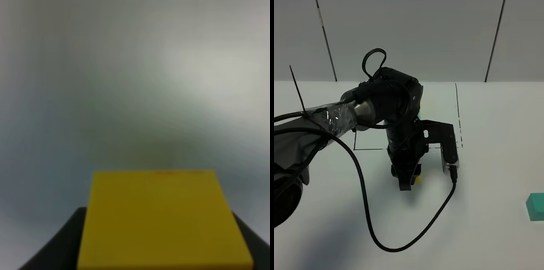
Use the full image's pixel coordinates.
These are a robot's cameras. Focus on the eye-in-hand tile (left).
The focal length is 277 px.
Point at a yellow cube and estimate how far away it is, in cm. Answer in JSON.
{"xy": [162, 220], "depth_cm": 8.0}
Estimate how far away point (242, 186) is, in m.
0.153
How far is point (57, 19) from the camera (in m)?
0.123
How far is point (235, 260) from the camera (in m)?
0.069
